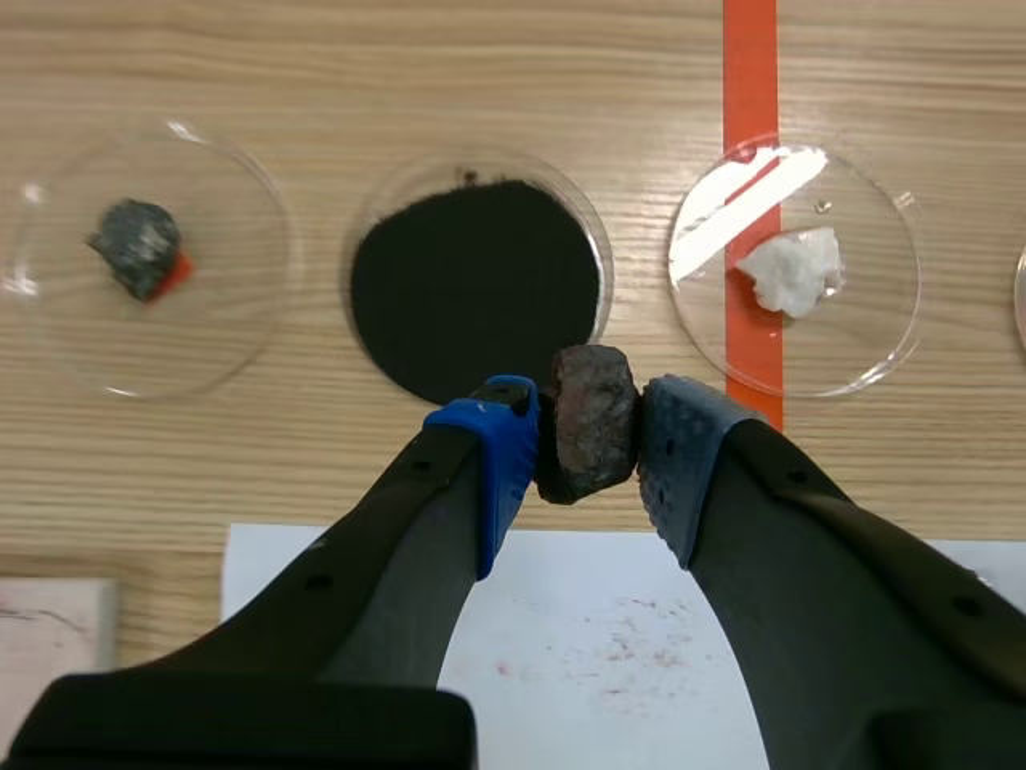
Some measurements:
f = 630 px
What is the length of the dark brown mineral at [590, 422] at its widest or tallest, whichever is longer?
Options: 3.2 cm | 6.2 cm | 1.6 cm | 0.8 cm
3.2 cm

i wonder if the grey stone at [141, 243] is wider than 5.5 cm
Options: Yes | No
No

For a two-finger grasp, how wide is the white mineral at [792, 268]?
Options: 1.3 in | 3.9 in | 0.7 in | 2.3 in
1.3 in

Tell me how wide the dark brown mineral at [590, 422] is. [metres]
0.020 m

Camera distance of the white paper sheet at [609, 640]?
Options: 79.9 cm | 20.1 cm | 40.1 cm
20.1 cm

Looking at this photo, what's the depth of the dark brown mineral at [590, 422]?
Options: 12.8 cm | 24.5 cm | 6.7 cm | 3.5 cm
12.8 cm

